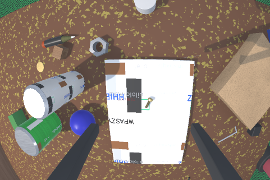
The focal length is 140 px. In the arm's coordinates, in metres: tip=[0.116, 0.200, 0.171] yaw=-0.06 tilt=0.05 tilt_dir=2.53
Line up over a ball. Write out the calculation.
Ball: at (81, 121)
Where the gripper would land: (148, 82)
Offset right in the image: about -0.129 m
Offset up in the image: about -0.069 m
Image right, in the arm's axes = (cos(yaw), sin(yaw)) = (cos(-0.06), sin(-0.06)) = (0.998, -0.060)
Image up, in the arm's axes = (-sin(yaw), cos(yaw)) = (0.060, 0.998)
Move = offset right * image right + offset up * image up = -0.129 * (0.998, -0.060) + (-0.069) * (0.060, 0.998) = (-0.133, -0.061) m
Target = tip + move = (0.116, 0.200) + (-0.133, -0.061) = (-0.017, 0.139) m
Distance to move = sqrt((-0.133)^2 + (-0.061)^2) = 0.146 m
Lined up before the move (within 0.02 m)? 0.146 >= 0.02, so no
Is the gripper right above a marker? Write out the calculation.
Marker: at (55, 41)
Where the gripper would land: (148, 82)
Offset right in the image: about -0.190 m
Offset up in the image: about 0.091 m
Image right, in the arm's axes = (cos(yaw), sin(yaw)) = (cos(-0.06), sin(-0.06)) = (0.998, -0.060)
Image up, in the arm's axes = (-sin(yaw), cos(yaw)) = (0.060, 0.998)
Move = offset right * image right + offset up * image up = -0.190 * (0.998, -0.060) + 0.091 * (0.060, 0.998) = (-0.184, 0.102) m
Target = tip + move = (0.116, 0.200) + (-0.184, 0.102) = (-0.068, 0.302) m
Distance to move = sqrt((-0.184)^2 + 0.102^2) = 0.210 m
Lined up (within 0.02 m)? 0.210 >= 0.02, so no
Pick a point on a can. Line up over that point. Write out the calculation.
Can: at (52, 94)
Where the gripper would land: (148, 82)
Offset right in the image: about -0.134 m
Offset up in the image: about 0.007 m (measured in the arm's xy plane; from this camera angle, the point appears below the landing spot)
Image right, in the arm's axes = (cos(yaw), sin(yaw)) = (cos(-0.06), sin(-0.06)) = (0.998, -0.060)
Image up, in the arm's axes = (-sin(yaw), cos(yaw)) = (0.060, 0.998)
Move = offset right * image right + offset up * image up = -0.134 * (0.998, -0.060) + 0.007 * (0.060, 0.998) = (-0.133, 0.015) m
Target = tip + move = (0.116, 0.200) + (-0.133, 0.015) = (-0.017, 0.215) m
Distance to move = sqrt((-0.133)^2 + 0.015^2) = 0.134 m
Lined up before the move (within 0.02 m)? 0.134 >= 0.02, so no
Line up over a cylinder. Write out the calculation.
Cylinder: at (145, 2)
Where the gripper would land: (148, 82)
Offset right in the image: about -0.004 m
Offset up in the image: about 0.143 m
Image right, in the arm's axes = (cos(yaw), sin(yaw)) = (cos(-0.06), sin(-0.06)) = (0.998, -0.060)
Image up, in the arm's axes = (-sin(yaw), cos(yaw)) = (0.060, 0.998)
Move = offset right * image right + offset up * image up = -0.004 * (0.998, -0.060) + 0.143 * (0.060, 0.998) = (0.005, 0.143) m
Target = tip + move = (0.116, 0.200) + (0.005, 0.143) = (0.121, 0.343) m
Distance to move = sqrt(0.005^2 + 0.143^2) = 0.143 m
Lined up before the move (within 0.02 m)? 0.143 >= 0.02, so no
